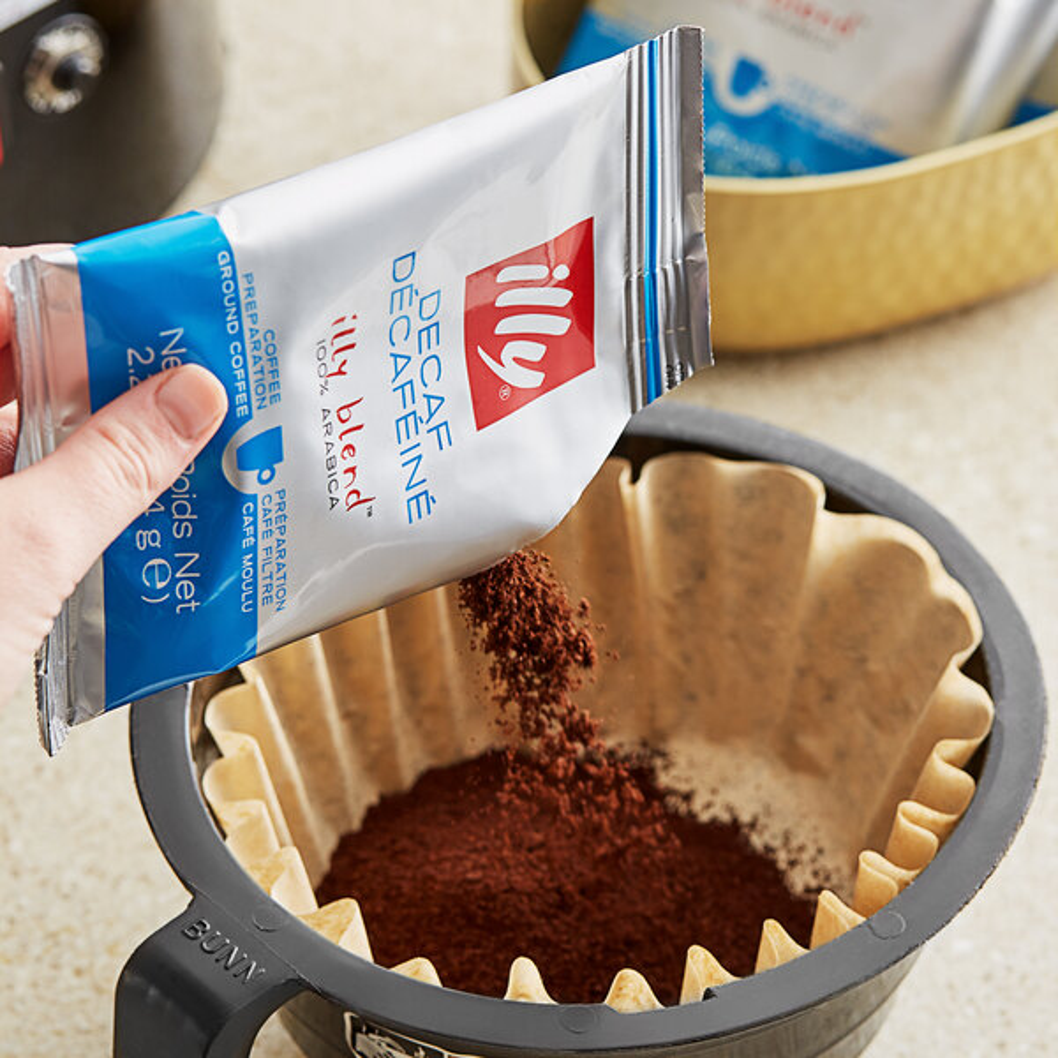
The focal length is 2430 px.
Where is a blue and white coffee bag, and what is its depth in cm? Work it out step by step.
Pixel: (374, 369)
Opposite edges: (41, 655), (697, 141)
Size in pixels = √((697 - 41)² + (655 - 141)²) = 833 px
True size ≈ 15.2 cm
Distance = focal length × true size / size in pixels = 2430 × 15.2 / 833 = 44.3 cm
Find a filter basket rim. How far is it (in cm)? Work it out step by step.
Pixel: (745, 995)
Opposite edges: (258, 938), (1041, 692)
Size in pixels = √((1041 - 258)² + (938 - 692)²) = 821 px
True size ≈ 15.7 cm
Distance = focal length × true size / size in pixels = 2430 × 15.7 / 821 = 46.5 cm
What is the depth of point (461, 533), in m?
0.465
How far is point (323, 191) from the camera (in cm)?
42.3
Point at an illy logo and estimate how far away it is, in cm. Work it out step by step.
Pixel: (529, 323)
Opposite edges: (478, 429), (589, 217)
Size in pixels = √((589 - 478)² + (429 - 217)²) = 239 px
True size ≈ 4.5 cm
Distance = focal length × true size / size in pixels = 2430 × 4.5 / 239 = 45.8 cm
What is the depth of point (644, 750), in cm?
60.8
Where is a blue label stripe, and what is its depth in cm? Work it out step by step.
Pixel: (200, 510)
Opposite edges: (161, 221), (182, 679)
Size in pixels = √((182 - 161)² + (679 - 221)²) = 458 px
True size ≈ 8.2 cm
Distance = focal length × true size / size in pixels = 2430 × 8.2 / 458 = 43.5 cm
